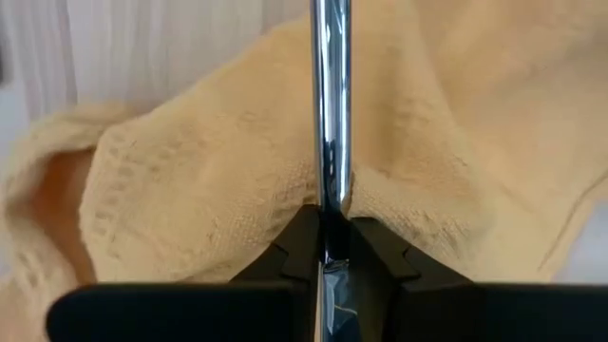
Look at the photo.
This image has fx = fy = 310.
How far ahead along the tool axis is the yellow towel at (191, 180) from the TCP?
2 cm

In the wrist-mounted camera's frame, is an up or a down shift needed to point at the shiny silver utensil handle at (330, 113)?
[A] up [B] down
A

Hey, is the hand aimed at the yellow towel at (191, 180) to within about 2.3 cm?
[A] No [B] Yes
A

Range to the shiny silver utensil handle at (330, 113)?
[A] 17 cm [B] 9 cm [C] 33 cm
B

